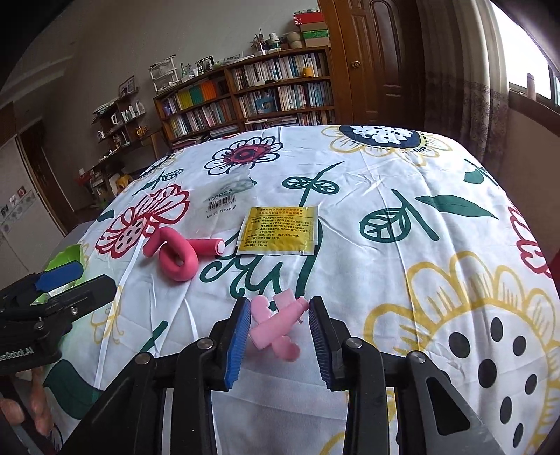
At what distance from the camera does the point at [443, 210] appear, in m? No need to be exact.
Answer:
0.2 m
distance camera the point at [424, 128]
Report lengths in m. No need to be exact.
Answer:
1.3 m
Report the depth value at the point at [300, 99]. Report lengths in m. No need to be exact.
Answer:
1.4 m
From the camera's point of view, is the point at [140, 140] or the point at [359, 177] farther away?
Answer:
The point at [140, 140]
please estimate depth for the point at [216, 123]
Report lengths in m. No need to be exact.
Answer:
1.6 m
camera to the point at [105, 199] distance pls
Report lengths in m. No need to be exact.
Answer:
2.2 m
